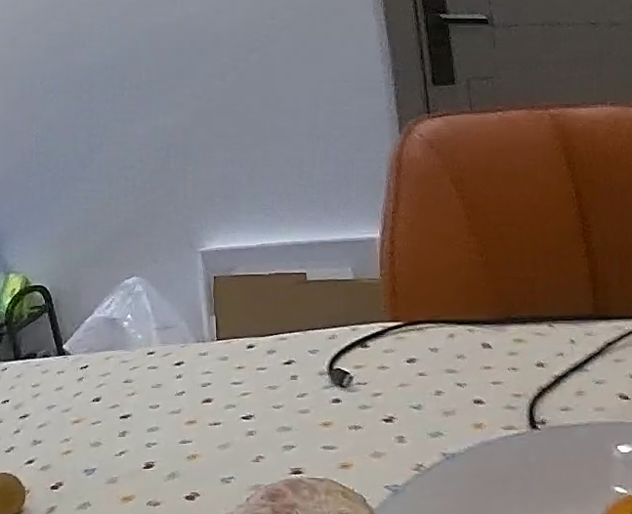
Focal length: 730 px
Input: Guess how far the surface at column 317, row 186 is from the lens. Round it.
Output: 178cm
Input: Can you estimate how far the surface at column 615, row 443 is from the surface at column 317, row 186? Round it.
Output: 151cm
Input: Give me the depth of the surface at column 199, row 207. Round it.
Output: 185cm
Input: Find the depth of the surface at column 615, row 443. Round it.
Output: 30cm
Input: Distance of the surface at column 22, row 391 from the lens? Round it.
Output: 55cm
Input: Of the surface at column 472, row 503 and the surface at column 24, row 328, which lies nearer to the camera?
Output: the surface at column 472, row 503
Input: How far is the surface at column 33, row 513 from where the picture was taken? Round it.
Output: 36cm
